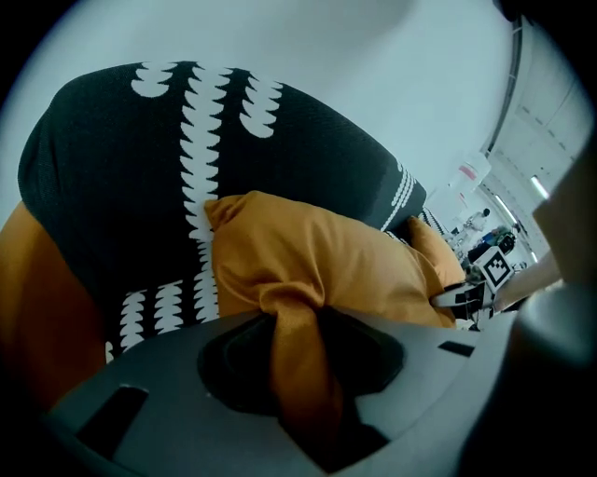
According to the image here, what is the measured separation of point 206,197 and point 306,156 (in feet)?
0.508

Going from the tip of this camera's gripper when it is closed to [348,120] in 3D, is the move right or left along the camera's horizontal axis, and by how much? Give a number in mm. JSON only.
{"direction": "right", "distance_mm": 88}

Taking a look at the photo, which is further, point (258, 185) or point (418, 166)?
point (418, 166)

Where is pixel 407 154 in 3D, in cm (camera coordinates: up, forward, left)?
(32.9, 43.3, -43.2)

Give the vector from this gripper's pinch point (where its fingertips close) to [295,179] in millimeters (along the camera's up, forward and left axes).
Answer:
(143, 102, 14)

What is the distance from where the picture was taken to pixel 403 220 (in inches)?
27.13

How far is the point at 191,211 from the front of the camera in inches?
6.00

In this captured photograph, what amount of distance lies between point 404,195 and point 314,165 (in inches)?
19.84

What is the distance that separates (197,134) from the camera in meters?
0.111

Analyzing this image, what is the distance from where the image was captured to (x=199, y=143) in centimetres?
11.8

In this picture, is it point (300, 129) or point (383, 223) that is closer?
point (300, 129)

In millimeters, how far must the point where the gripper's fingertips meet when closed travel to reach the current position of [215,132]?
197

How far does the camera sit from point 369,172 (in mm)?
306

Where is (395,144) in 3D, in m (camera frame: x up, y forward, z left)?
(0.308, 0.369, -0.322)

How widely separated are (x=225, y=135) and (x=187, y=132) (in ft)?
0.140

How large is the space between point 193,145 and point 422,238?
0.822 m

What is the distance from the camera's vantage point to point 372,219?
0.449m

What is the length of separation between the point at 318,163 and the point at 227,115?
0.500 feet

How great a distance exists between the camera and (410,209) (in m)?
0.663

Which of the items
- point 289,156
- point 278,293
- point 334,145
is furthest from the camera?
point 334,145

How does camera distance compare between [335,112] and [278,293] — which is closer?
[278,293]

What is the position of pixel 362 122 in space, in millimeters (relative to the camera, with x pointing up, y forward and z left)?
(273, 266, -151)

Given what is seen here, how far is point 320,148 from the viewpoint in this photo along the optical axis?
20.6 centimetres

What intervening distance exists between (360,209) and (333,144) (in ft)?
0.677

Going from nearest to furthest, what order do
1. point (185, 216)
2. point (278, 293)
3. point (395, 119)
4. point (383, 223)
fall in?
point (278, 293) < point (185, 216) < point (395, 119) < point (383, 223)

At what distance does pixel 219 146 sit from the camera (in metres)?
0.132
